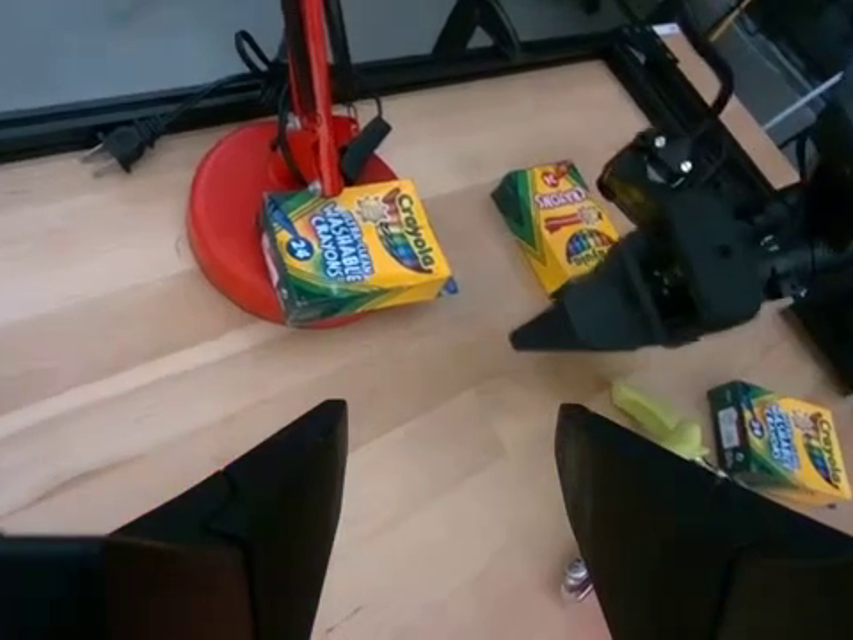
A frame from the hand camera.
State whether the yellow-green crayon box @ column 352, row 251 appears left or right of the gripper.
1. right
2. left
2
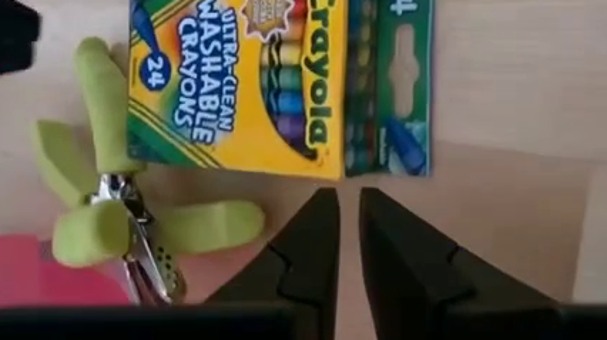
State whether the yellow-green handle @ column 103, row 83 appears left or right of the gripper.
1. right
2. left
2
